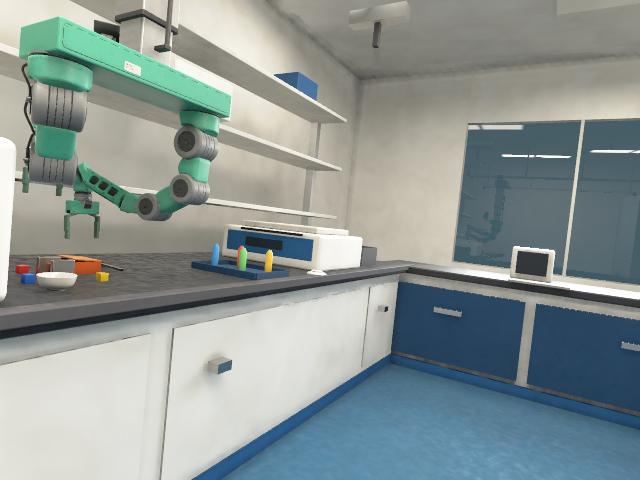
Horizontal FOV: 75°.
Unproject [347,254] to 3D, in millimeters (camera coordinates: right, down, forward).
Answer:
(180, 95, 2726)

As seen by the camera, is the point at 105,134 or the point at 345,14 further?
the point at 345,14

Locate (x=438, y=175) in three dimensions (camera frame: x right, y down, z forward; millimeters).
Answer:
(1425, -776, 5005)

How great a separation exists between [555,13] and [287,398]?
371.8 centimetres

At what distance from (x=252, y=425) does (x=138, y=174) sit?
1.827 metres

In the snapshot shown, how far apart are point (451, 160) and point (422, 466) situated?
3687 mm

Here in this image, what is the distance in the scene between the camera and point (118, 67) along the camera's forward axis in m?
1.104

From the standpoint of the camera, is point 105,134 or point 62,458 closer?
point 62,458

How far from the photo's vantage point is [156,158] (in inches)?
115.80

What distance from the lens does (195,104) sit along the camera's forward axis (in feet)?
4.418

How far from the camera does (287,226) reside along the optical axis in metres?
2.618

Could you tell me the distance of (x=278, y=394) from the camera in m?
2.130

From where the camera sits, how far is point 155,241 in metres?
3.009

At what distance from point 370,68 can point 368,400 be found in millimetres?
3945

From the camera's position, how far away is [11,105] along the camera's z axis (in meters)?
2.151

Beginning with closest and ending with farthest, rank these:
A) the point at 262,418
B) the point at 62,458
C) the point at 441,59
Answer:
1. the point at 62,458
2. the point at 262,418
3. the point at 441,59

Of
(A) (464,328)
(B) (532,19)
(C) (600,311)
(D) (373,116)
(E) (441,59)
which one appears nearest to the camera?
(C) (600,311)

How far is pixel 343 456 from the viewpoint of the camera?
2.082 metres

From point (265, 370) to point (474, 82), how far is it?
4256 mm

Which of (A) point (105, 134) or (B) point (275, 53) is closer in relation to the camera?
(A) point (105, 134)

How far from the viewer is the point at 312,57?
451.4 centimetres

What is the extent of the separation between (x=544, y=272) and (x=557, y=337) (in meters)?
0.510

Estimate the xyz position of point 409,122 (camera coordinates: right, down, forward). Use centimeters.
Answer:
(111.7, -146.6, 519.4)
